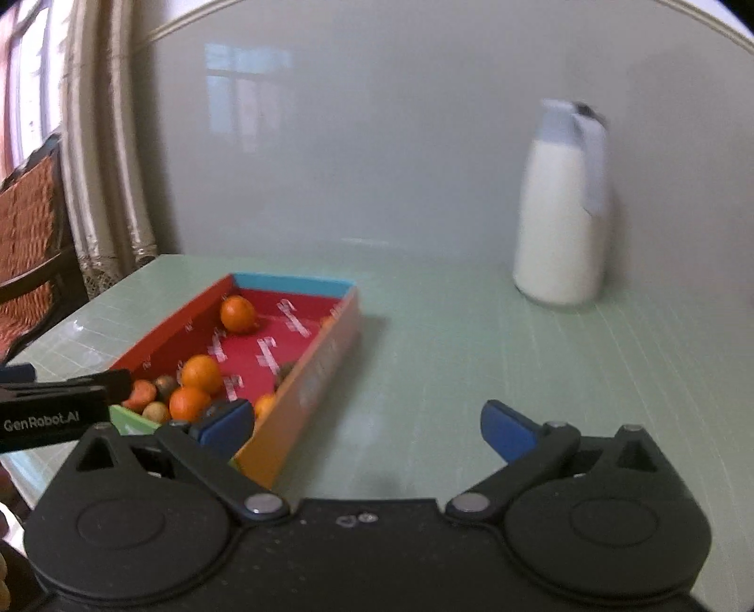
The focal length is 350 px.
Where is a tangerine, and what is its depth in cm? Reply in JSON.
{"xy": [189, 402], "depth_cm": 23.4}
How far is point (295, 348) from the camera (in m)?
0.35
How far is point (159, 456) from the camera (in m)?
0.07
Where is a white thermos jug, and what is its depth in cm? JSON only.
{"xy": [561, 251], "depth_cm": 36.3}
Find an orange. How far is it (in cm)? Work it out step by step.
Position in the image: (236, 311)
Edge pixels: (238, 295), (238, 333)
Size in the image = 333 - 295 = 38 px
Physical size ≈ 4.1 cm
Distance = focal length * physical size / size in the image = 350 * 4.1 / 38 = 37.8 cm
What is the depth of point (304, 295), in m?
0.38
